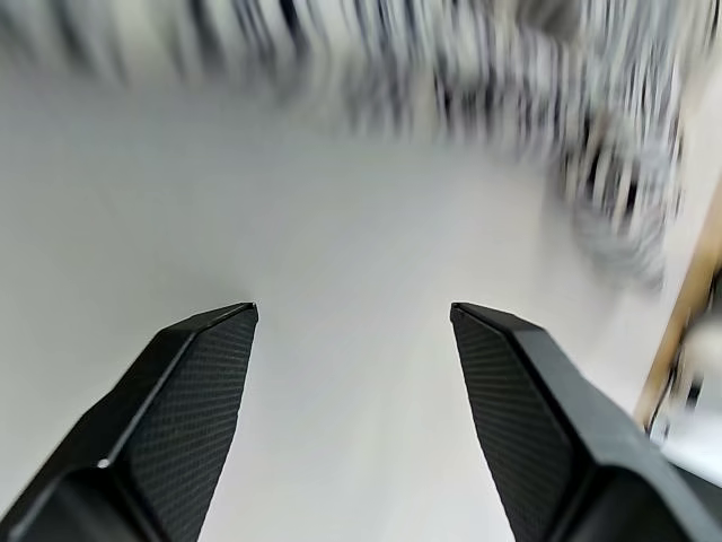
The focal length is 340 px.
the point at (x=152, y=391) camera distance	58 mm
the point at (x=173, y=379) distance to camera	61 mm
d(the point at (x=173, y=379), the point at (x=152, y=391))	4 mm
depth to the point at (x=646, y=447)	50 mm
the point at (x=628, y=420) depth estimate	54 mm
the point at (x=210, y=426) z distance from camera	73 mm
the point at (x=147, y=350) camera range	66 mm
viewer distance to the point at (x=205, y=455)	71 mm
